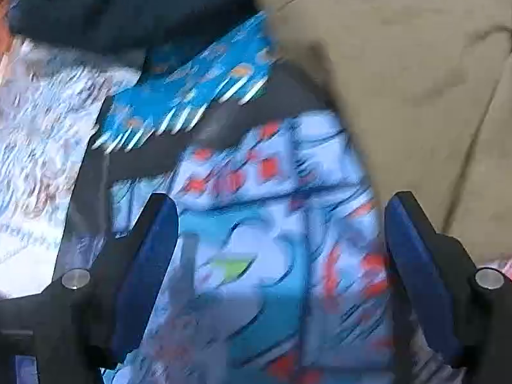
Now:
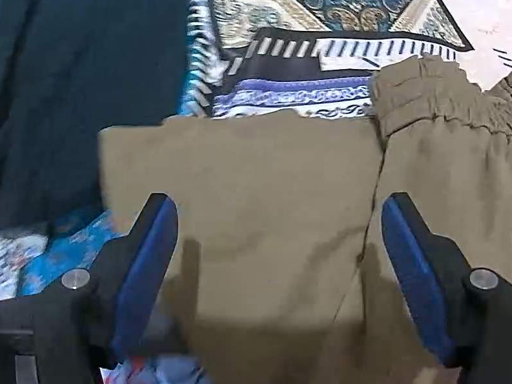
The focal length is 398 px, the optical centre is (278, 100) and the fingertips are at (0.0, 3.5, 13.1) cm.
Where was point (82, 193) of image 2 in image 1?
[197, 16]
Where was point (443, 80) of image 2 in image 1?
out of view
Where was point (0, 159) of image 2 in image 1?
out of view
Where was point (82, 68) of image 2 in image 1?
out of view
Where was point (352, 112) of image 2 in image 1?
out of view
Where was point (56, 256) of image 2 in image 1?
[150, 88]
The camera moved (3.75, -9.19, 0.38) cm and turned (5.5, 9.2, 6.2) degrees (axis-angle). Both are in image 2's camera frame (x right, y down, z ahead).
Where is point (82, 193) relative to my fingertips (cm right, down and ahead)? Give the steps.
Match in image 1: (197, 16)
Lens distortion: too large to triangulate
Estimated depth ≈ 26.1 cm
Right of the camera ≈ -14.4 cm
Down from the camera ≈ 6.8 cm
Offset = (right, down, depth) - fingertips = (-14.4, 6.8, 26.1) - (0.0, 3.5, 13.1) = (-14.4, 3.3, 13.0) cm
Is that point where the fingertips would close? no
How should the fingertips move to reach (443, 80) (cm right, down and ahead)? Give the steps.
Match in image 1: out of view, so can't triangulate
Estimated depth ≈ 21.4 cm
Right of the camera ≈ 9.4 cm
Down from the camera ≈ -1.1 cm
Offset = (right, down, depth) - fingertips = (9.4, -1.1, 21.4) - (0.0, 3.5, 13.1) = (9.4, -4.6, 8.3) cm
Is that point where the fingertips would close? no
